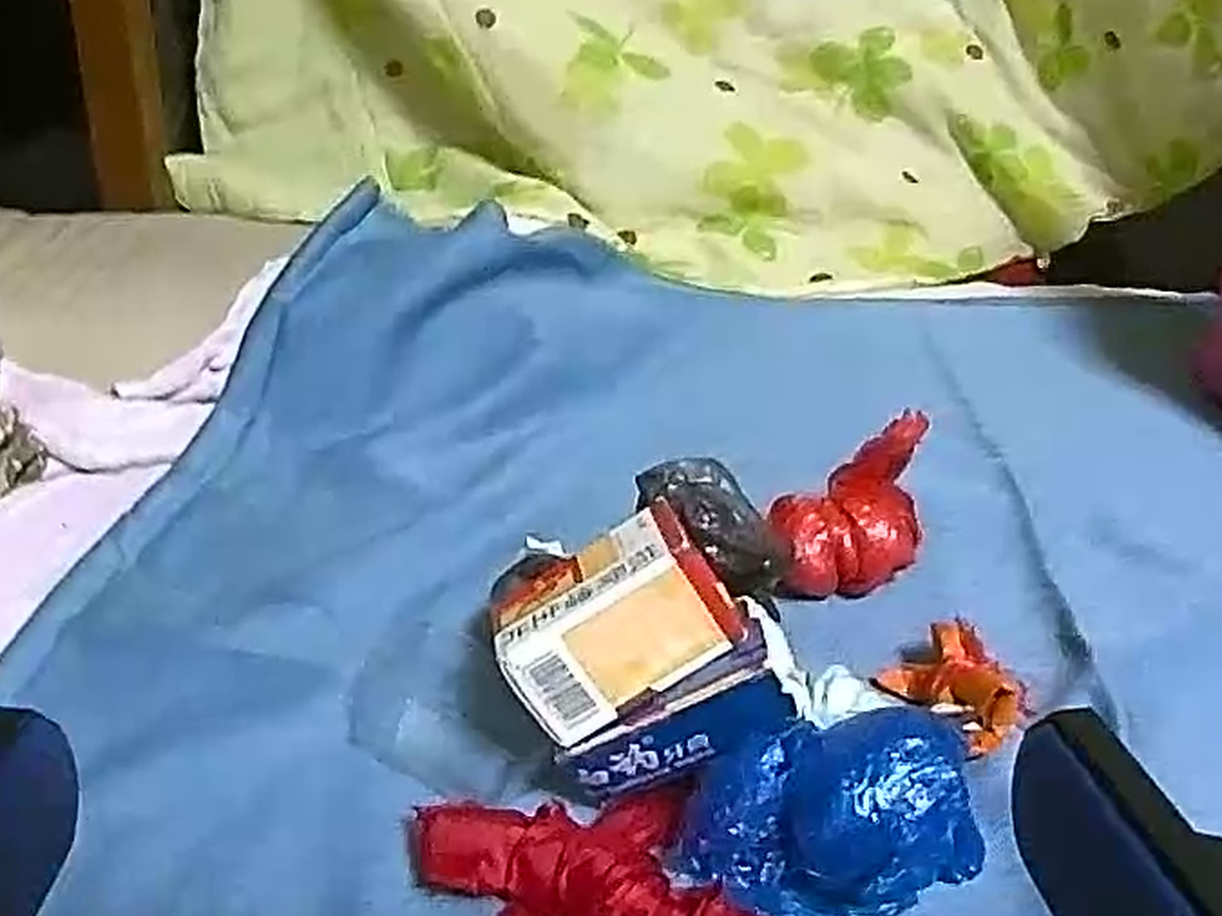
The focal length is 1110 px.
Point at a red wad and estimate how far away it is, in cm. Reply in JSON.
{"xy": [835, 531], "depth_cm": 50.8}
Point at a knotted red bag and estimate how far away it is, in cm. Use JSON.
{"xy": [632, 900], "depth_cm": 33.2}
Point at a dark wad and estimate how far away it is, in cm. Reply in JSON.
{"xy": [706, 500], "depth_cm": 43.3}
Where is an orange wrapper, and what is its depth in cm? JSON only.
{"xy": [956, 674], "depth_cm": 42.6}
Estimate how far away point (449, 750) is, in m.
0.45
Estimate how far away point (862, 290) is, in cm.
93.4
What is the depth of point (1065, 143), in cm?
97.2
